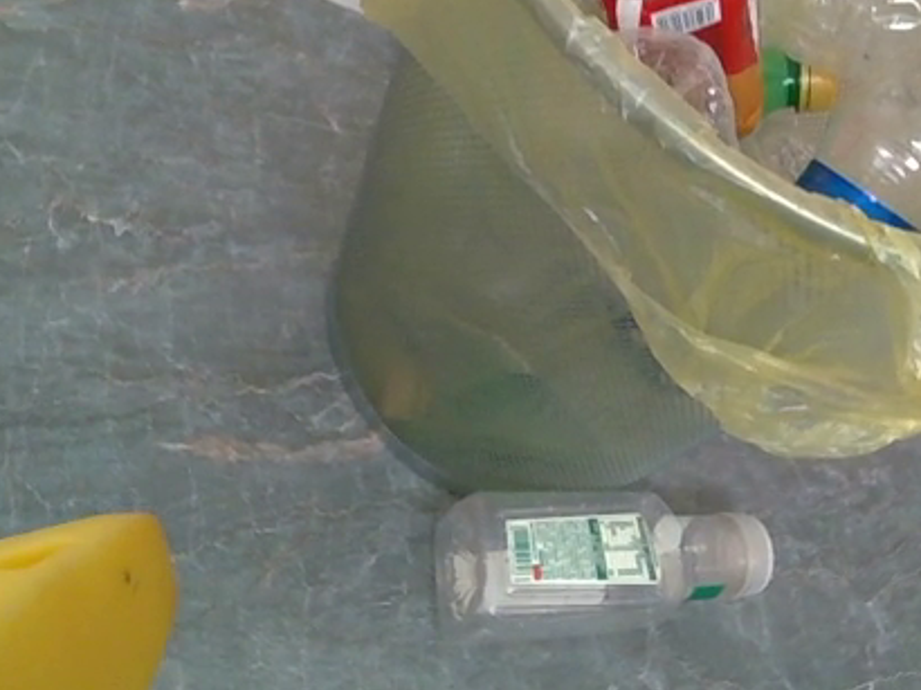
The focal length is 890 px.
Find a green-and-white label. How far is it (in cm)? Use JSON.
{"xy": [555, 551], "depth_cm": 37.3}
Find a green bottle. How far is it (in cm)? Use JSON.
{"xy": [800, 86], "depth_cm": 42.8}
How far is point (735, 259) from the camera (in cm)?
22.5
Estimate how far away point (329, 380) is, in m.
0.436
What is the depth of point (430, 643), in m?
0.388
